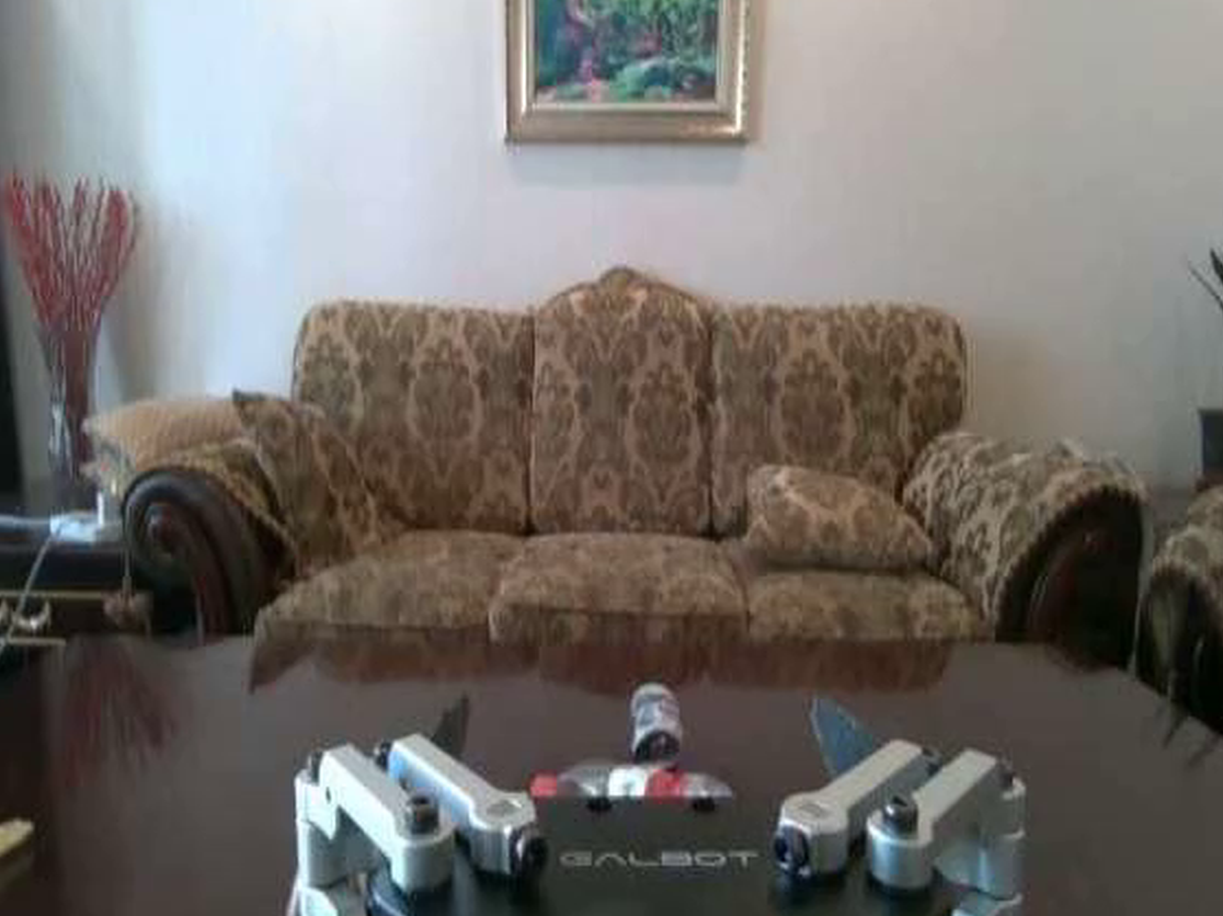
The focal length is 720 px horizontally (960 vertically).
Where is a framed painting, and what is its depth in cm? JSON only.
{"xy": [627, 33], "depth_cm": 232.4}
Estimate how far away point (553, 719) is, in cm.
93.1
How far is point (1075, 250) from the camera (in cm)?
233.0
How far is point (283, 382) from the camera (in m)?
2.48
